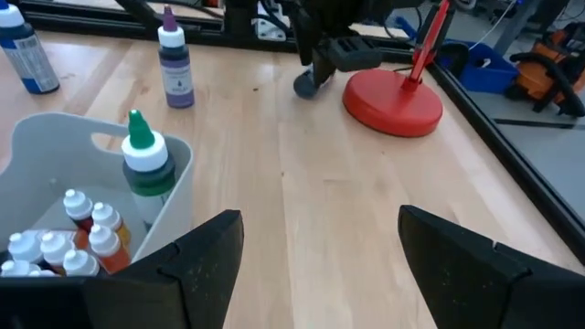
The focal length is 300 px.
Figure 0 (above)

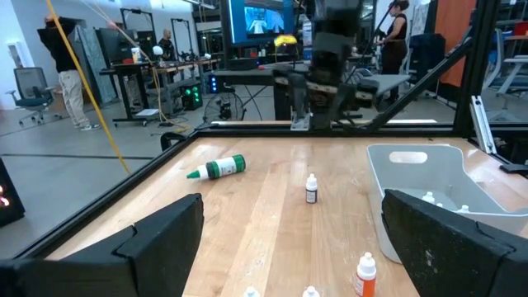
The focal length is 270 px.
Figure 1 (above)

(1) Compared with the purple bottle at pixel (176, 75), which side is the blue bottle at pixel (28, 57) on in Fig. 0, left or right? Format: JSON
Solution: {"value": "left"}
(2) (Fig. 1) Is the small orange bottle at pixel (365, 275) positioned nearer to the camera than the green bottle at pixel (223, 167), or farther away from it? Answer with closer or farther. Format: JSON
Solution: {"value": "closer"}
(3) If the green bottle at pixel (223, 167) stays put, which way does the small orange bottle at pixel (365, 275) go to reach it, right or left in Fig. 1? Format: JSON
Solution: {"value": "left"}
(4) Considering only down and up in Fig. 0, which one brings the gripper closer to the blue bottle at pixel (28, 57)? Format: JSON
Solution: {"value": "up"}
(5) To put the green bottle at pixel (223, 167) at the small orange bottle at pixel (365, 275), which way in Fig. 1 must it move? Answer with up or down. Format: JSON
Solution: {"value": "down"}
